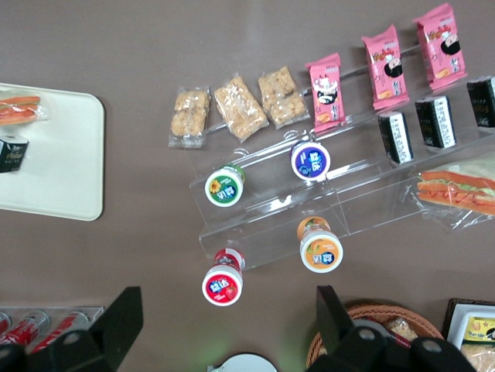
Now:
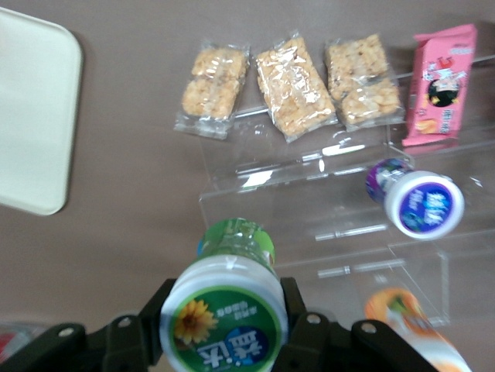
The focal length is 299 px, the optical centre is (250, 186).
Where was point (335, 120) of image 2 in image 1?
[267, 123]
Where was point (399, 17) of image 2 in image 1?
[299, 53]
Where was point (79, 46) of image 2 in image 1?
[101, 105]
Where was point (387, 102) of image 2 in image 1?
[296, 107]
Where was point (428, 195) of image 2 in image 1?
[310, 154]
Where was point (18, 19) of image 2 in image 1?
[63, 95]
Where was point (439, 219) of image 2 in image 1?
[319, 167]
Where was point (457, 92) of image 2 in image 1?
[336, 94]
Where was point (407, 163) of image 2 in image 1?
[309, 141]
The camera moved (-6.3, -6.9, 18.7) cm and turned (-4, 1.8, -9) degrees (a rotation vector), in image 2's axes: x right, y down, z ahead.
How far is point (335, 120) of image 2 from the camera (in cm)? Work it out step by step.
In image 1: (267, 123)
Lens distortion: small
With the camera's turn undone = (267, 123) rotated by (4, -1.8, 9) degrees = (269, 104)
Disparity in x = 269 - 335 = -66 px
Pixels from centre = 269 - 250 = 19 px
Depth = (focal length × move right - pixels from centre × move ahead) / disparity = (299 × (-6.3) - 19 × 18.7) / (-66) = (-1883.7 - 355.3) / (-66) = -2239 / (-66) = 33.9 cm
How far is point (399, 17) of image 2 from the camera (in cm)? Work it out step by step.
In image 1: (299, 53)
Lens distortion: small
With the camera's turn undone = (299, 53) rotated by (4, -1.8, 9) degrees = (313, 37)
Disparity in x = 313 - 399 = -86 px
Pixels from centre = 313 - 250 = 63 px
Depth = (focal length × move right - pixels from centre × move ahead) / disparity = (299 × (-6.3) - 63 × 18.7) / (-86) = (-1883.7 - 1178.1) / (-86) = -3061.8 / (-86) = 35.6 cm
